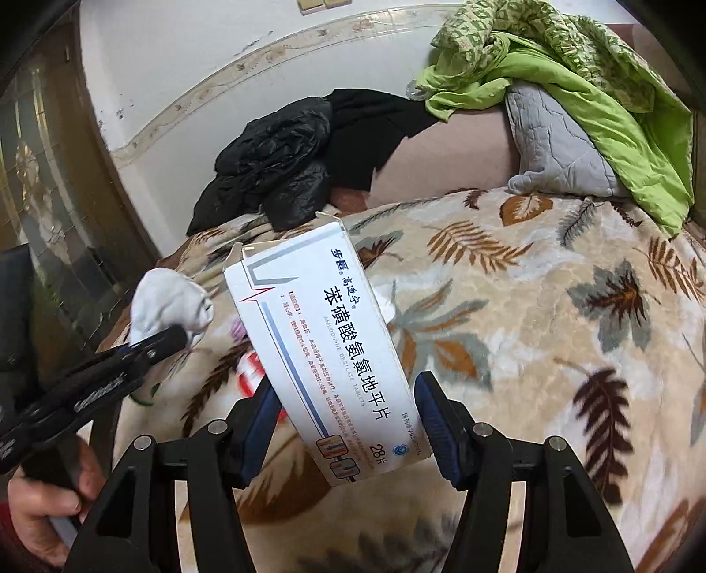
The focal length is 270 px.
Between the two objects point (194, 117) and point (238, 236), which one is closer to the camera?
point (238, 236)

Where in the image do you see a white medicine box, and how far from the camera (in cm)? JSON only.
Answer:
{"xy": [326, 352], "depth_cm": 10.3}

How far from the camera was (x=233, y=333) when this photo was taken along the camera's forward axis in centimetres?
33.4

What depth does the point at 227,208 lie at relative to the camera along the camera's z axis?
0.634 meters

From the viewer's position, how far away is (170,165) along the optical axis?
81.7 cm

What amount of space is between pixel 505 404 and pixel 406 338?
114 millimetres

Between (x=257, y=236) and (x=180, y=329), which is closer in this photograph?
(x=180, y=329)

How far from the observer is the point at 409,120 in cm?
52.2

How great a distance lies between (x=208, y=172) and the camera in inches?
33.35

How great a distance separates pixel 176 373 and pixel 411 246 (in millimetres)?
376

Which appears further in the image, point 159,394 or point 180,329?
point 159,394

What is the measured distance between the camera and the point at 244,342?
12.58 inches

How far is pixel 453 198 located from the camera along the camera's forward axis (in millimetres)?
501

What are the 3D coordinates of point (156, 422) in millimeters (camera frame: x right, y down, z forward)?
(-228, 141, 241)

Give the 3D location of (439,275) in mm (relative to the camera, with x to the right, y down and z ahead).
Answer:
(109, -35, 310)

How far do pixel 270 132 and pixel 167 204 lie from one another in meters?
0.711

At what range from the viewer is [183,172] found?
0.842 m

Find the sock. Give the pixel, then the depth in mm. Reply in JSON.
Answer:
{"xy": [167, 303], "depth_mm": 165}

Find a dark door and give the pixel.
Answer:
[44,220]

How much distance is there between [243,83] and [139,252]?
0.796m
